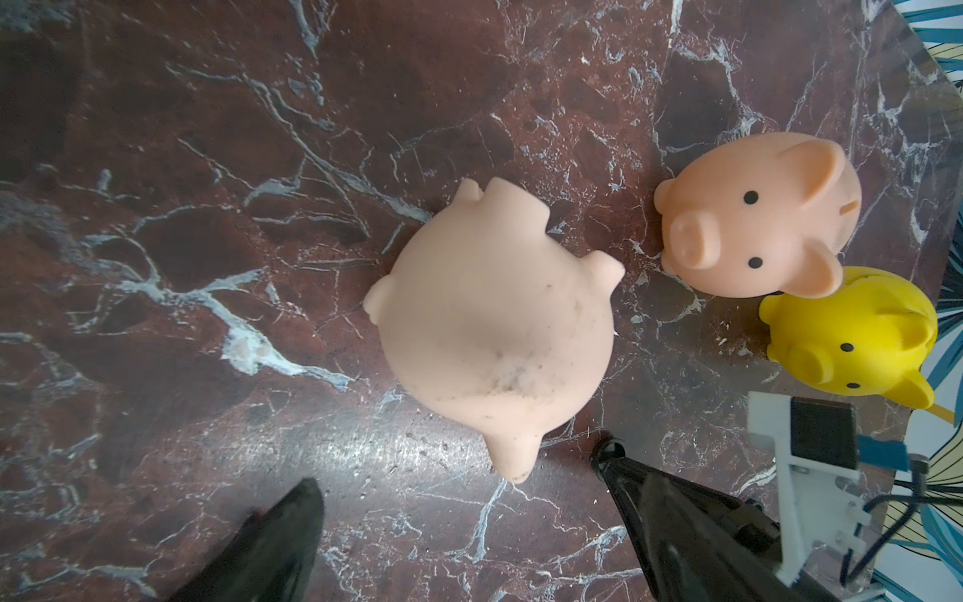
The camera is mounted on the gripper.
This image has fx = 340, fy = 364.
From the camera's view, is my hand to the left of the yellow piggy bank at [854, 341]?
yes
What is the camera-frame offset (left/right, up/down, forward/back) of the yellow piggy bank at [854, 341] relative to the peach rounded plastic piggy bank at [489, 310]? (Unit: m) Positive means right and down and forward.
(0.304, 0.028, 0.151)
